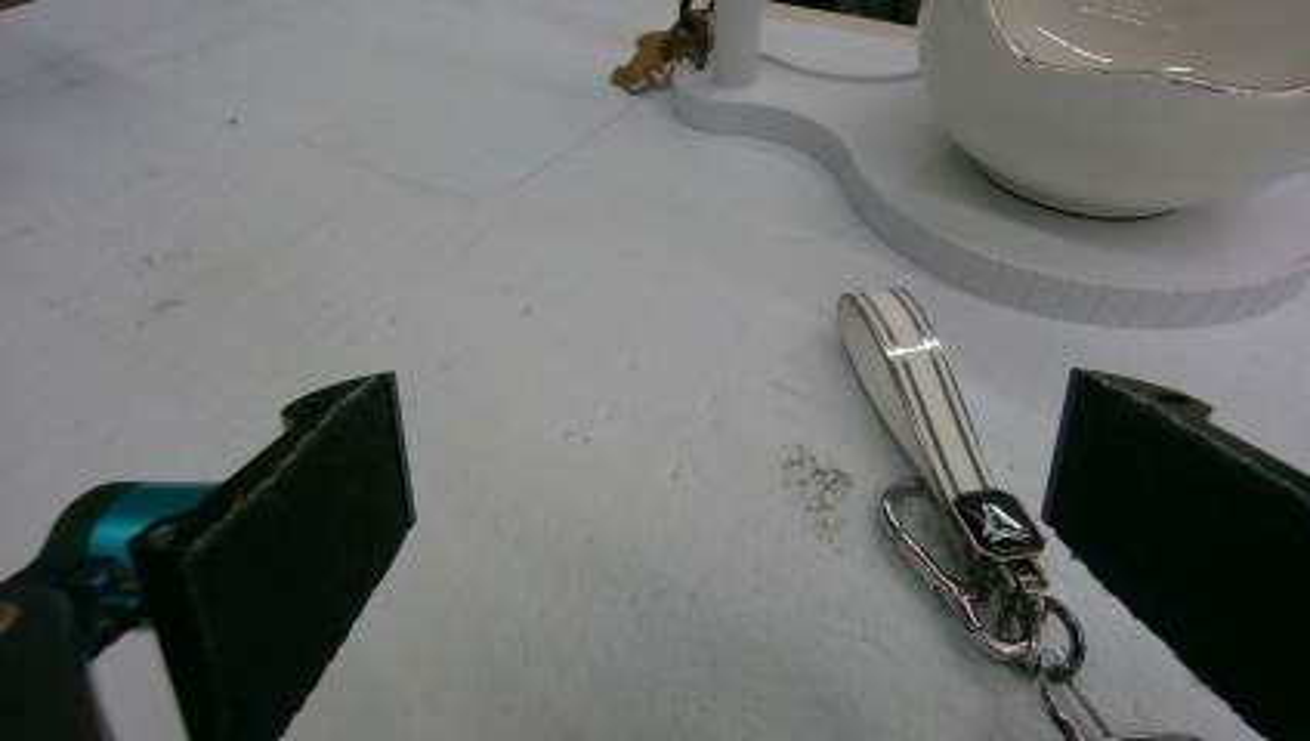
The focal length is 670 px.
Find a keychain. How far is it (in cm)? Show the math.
Location: (999, 600)
Edges: (925, 578), (1027, 513)
Span in pixels = √((1027 − 925)² + (578 − 513)²) = 121 px
Actual span ≈ 2.6 cm
Depth = focal length × actual span / span in pixels = 670 × 2.6 / 121 = 14.4 cm
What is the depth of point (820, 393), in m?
0.191
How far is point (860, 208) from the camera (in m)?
0.250
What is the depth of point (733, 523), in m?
0.163
